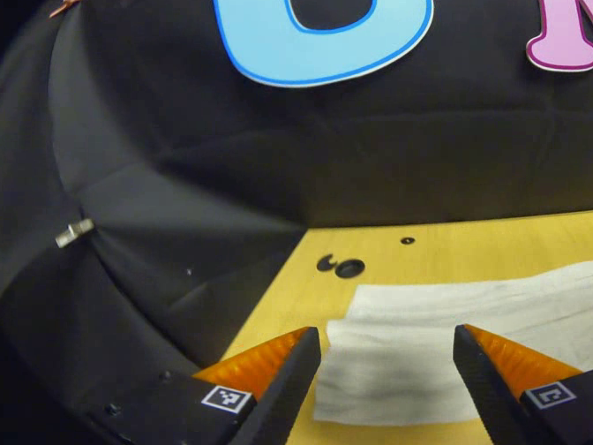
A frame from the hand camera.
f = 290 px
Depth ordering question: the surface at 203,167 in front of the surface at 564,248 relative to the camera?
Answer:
No
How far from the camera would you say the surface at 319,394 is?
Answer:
About 272 mm
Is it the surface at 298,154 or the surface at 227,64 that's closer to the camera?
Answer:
The surface at 227,64
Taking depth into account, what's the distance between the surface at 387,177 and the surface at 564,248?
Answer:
About 328 mm
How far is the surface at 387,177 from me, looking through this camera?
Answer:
About 418 mm
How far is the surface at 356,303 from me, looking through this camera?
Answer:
About 394 mm
